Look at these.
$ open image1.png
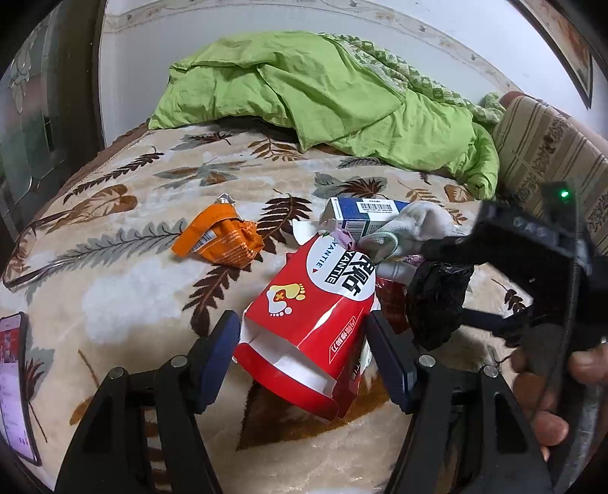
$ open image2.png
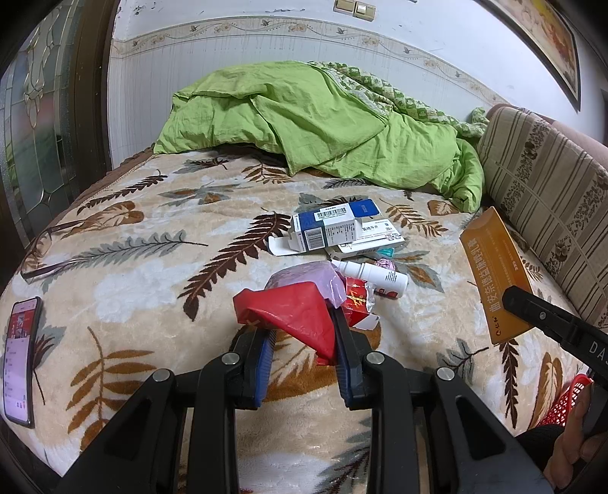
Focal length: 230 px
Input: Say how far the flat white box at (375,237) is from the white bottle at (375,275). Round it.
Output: 8 centimeters
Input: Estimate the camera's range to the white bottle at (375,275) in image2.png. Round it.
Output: 26 centimeters
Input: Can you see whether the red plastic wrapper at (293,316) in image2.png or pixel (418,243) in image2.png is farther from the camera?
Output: pixel (418,243) in image2.png
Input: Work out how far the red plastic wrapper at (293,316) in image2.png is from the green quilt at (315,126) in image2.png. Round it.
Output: 54 centimeters
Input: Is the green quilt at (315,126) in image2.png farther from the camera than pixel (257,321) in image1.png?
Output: yep
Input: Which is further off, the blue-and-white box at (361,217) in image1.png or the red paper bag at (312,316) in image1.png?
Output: the blue-and-white box
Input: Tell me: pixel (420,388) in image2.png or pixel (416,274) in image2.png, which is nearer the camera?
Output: pixel (420,388) in image2.png
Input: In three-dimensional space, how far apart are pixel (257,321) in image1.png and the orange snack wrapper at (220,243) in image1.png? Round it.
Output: 11 centimeters
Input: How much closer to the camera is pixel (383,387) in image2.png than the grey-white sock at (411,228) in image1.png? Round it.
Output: 13 centimeters
